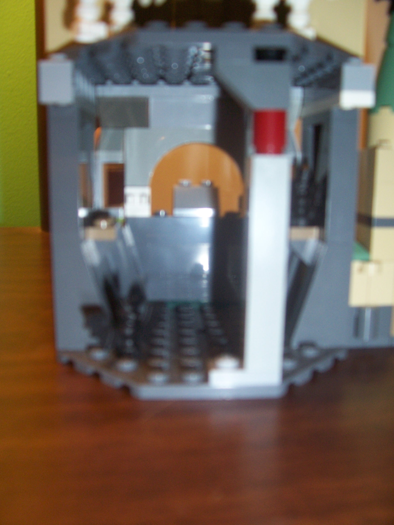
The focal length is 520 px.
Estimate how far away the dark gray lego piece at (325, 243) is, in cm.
14.2
